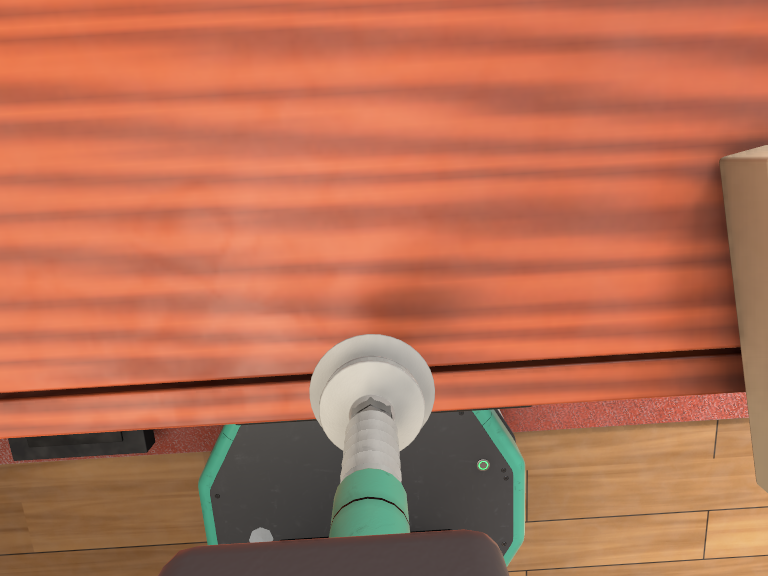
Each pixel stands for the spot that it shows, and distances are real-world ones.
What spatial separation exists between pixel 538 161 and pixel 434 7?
0.239 ft

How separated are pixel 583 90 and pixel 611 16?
28 mm

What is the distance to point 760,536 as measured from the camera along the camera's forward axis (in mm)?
1184

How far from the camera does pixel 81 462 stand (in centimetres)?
111.0

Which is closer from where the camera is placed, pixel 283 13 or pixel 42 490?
pixel 283 13

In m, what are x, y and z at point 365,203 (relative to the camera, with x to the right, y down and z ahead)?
(-0.008, -0.035, 0.219)

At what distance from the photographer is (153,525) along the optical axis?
1.15m

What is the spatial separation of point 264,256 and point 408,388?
0.301ft

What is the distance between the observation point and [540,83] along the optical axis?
8.21 inches

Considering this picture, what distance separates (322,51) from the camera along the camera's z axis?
204 millimetres

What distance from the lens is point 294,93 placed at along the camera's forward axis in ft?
0.68

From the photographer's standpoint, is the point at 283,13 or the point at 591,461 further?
the point at 591,461

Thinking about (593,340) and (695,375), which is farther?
(695,375)

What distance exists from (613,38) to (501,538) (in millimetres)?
860

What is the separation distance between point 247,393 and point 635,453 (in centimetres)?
110.4

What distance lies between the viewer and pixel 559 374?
0.26m

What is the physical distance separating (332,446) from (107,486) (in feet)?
2.02

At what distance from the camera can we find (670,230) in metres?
0.22

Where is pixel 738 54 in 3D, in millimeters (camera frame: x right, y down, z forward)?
(141, -93, 207)

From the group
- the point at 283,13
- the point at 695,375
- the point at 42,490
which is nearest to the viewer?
the point at 283,13

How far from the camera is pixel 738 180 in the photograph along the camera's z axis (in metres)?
0.21

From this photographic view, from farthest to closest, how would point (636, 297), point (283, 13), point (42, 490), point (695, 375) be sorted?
point (42, 490), point (695, 375), point (636, 297), point (283, 13)

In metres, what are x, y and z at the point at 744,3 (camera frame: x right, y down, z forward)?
(0.140, -0.111, 0.203)
